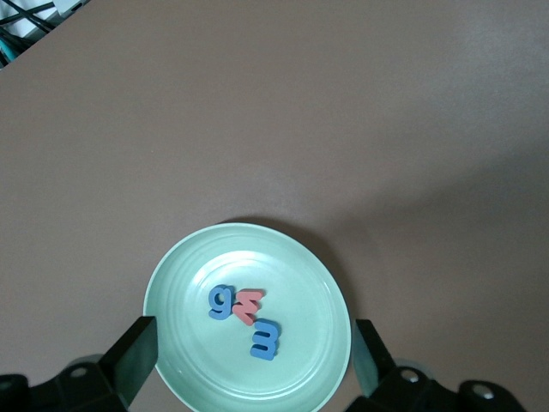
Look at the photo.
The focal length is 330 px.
Q: Lining up with the green plate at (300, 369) — what's the left/right and up/down move for the gripper (cm)? Reply in plain English.
A: I'd say 3.3 cm right and 10.4 cm down.
Q: What about the light blue rounded letter, within 42 cm of the jaw tips? Answer yes or no.
A: Yes
Q: Along the gripper's forward direction, how far do the fingertips have left to the green plate (cm)? Reply in plain English.
A: It's 14.5 cm.
